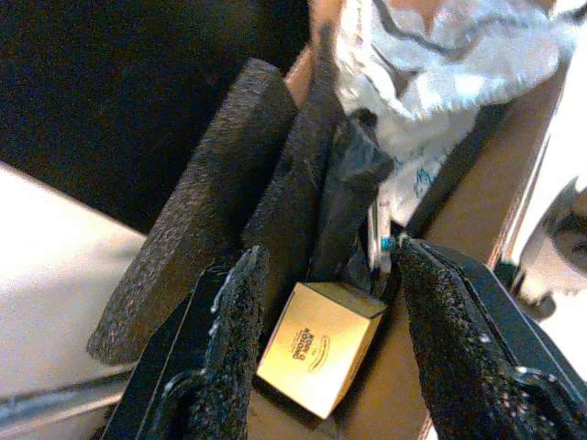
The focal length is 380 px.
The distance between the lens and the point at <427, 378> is 0.083 meters.
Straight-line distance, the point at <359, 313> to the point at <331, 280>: 0.082 meters.
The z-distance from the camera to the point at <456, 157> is 0.387 meters.
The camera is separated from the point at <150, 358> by 0.065 meters.
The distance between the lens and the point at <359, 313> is 0.334 meters.
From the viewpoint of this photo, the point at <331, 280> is 0.412 meters away.
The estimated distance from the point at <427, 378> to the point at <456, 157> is 0.348 meters.
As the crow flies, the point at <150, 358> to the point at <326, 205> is 0.282 meters.
